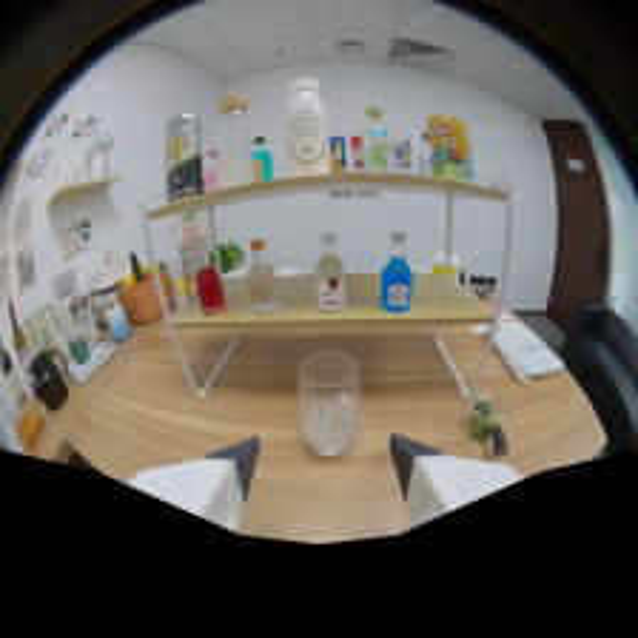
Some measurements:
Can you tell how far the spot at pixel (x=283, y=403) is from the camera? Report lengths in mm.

394 mm.

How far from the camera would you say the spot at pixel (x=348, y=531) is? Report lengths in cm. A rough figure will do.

20 cm.

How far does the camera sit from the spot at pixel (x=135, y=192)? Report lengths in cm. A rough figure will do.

88 cm.

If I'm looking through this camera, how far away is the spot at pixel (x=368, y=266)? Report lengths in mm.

2083 mm.

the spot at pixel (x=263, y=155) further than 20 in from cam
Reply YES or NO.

NO.

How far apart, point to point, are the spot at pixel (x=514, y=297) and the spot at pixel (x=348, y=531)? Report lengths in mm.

2801 mm.

